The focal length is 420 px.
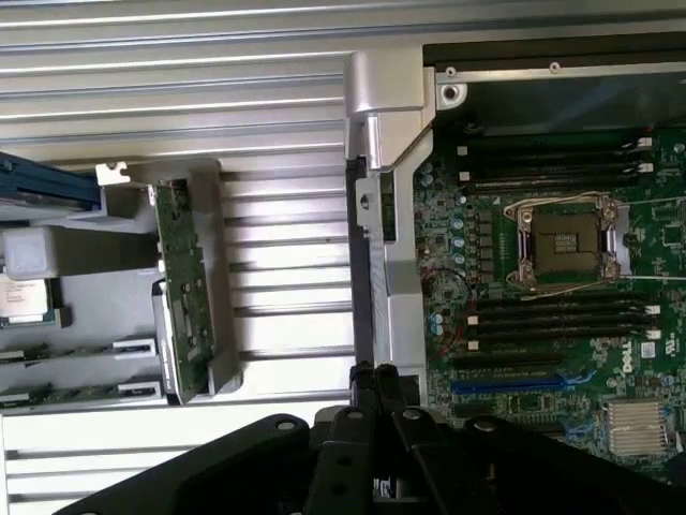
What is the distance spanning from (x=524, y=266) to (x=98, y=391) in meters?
0.376

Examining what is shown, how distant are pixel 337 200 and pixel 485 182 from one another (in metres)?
0.124

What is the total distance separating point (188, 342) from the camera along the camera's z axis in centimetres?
31.0

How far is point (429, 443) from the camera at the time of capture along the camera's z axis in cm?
9.4

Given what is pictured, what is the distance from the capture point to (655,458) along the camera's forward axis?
354 millimetres

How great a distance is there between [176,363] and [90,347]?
128mm

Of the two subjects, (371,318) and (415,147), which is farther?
(371,318)

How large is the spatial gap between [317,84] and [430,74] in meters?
0.183

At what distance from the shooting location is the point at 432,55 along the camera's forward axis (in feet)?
0.655

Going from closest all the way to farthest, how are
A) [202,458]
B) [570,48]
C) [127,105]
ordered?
1. [202,458]
2. [570,48]
3. [127,105]

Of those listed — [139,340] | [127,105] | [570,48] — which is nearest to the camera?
[570,48]

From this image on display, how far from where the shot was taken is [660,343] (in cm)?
35.1

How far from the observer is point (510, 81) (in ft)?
0.664

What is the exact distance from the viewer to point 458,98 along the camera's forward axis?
203 mm

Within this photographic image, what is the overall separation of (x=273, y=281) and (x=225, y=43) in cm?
21.1

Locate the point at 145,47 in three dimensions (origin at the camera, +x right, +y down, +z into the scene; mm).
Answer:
(-172, -187, 365)

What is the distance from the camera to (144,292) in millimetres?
364

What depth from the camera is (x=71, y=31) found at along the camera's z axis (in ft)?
1.203

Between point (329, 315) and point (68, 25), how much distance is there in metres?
0.344

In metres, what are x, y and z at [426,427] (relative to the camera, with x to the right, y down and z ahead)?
(0.021, 0.041, 0.104)

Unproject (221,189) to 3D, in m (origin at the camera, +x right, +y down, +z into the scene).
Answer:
(-0.106, -0.064, 0.369)

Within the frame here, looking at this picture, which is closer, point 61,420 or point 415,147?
point 415,147

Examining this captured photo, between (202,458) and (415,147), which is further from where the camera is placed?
(415,147)
